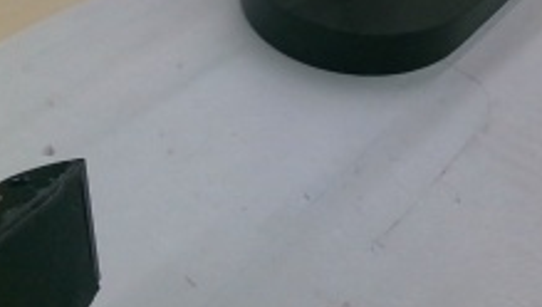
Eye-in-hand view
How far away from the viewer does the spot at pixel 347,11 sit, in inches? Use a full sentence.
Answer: The distance from the camera to the spot at pixel 347,11 is 13.3 inches.
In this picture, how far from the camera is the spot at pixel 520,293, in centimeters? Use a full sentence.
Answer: The spot at pixel 520,293 appears at a camera distance of 21.9 centimeters.
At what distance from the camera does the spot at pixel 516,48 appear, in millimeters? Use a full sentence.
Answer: The z-distance from the camera to the spot at pixel 516,48 is 319 millimeters.
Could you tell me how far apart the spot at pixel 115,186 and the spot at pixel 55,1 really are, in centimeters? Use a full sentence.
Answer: Taking depth into account, the spot at pixel 115,186 and the spot at pixel 55,1 are 18.6 centimeters apart.
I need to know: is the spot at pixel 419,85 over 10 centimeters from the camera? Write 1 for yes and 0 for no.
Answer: 1
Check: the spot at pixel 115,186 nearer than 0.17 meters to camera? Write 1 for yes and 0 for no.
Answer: 0
